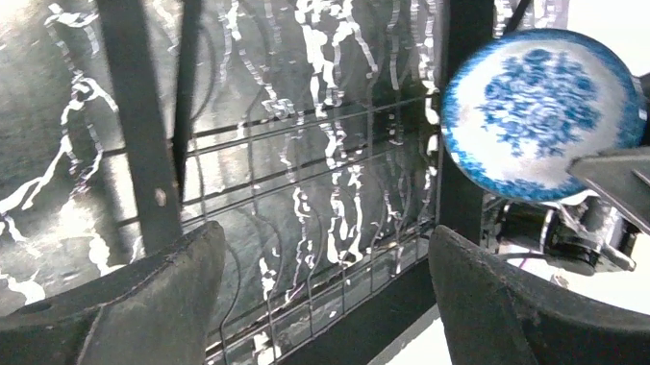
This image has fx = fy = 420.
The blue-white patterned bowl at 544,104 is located 20.1 cm from the end effector's fingertips.
